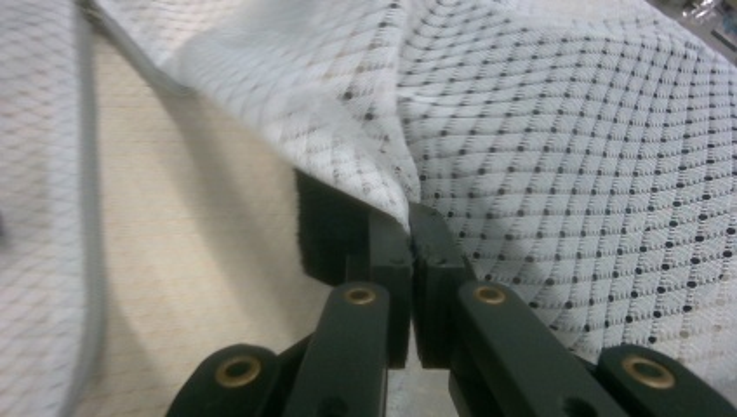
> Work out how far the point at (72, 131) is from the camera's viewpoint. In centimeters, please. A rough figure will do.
16 cm
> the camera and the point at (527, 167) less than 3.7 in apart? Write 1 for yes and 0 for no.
0
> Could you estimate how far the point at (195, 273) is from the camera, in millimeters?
148 mm
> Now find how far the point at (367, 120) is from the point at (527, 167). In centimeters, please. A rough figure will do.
6 cm
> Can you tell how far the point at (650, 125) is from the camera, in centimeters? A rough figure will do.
14 cm
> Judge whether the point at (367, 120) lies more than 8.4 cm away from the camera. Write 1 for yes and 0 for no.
1
